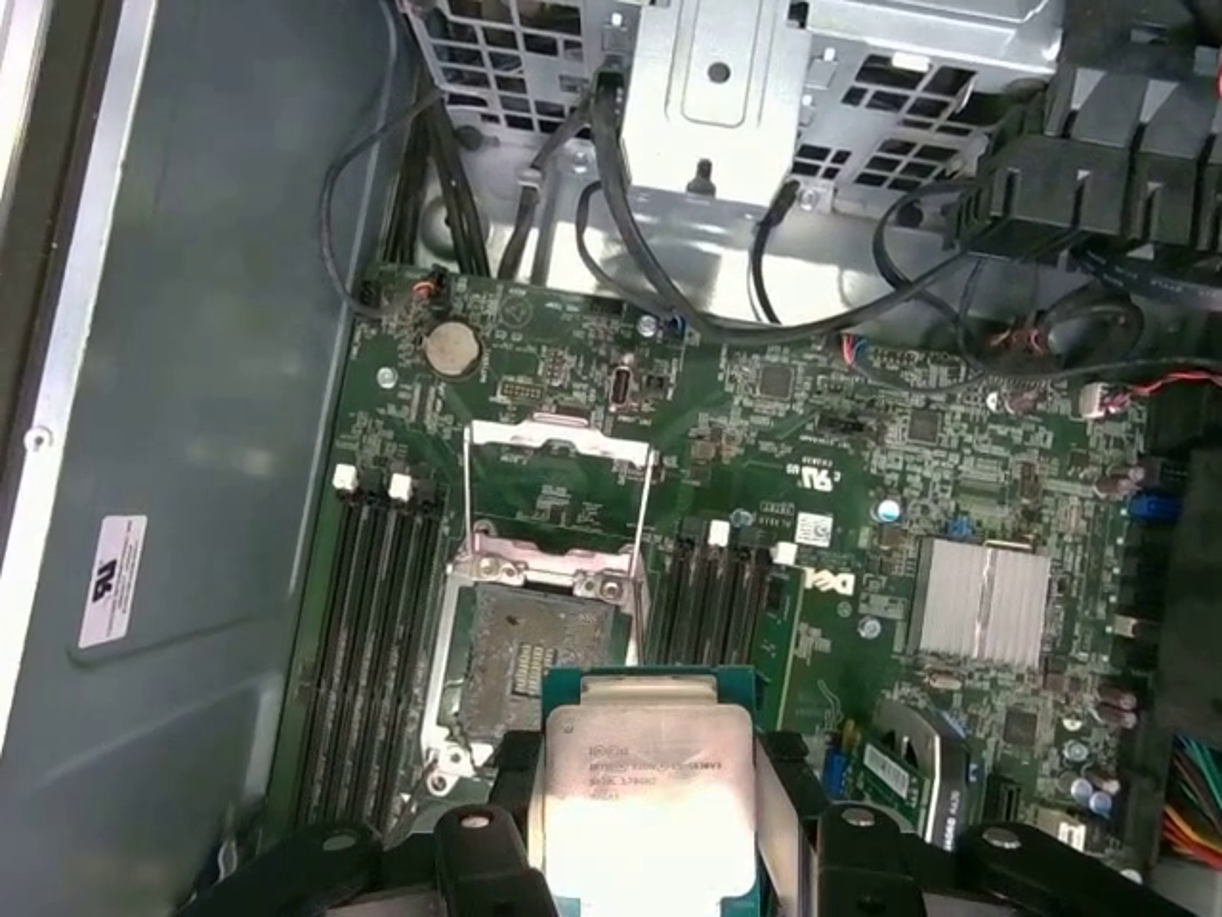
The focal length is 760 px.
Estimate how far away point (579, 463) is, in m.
0.287
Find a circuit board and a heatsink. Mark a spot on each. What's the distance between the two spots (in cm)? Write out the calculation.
Circuit board: at (808, 482), depth ≈ 28.6 cm
Heatsink: at (982, 593), depth ≈ 27.3 cm
Gap in the image plane ≈ 7.2 cm
Depth gap = 28.6 - 27.3 = 1.3 cm
Straight-line distance = √(gap in the image plane² + depth gap²) = √(7.2² + 1.3²) = 7.3 cm
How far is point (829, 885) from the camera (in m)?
0.093
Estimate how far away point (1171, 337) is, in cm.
28.2
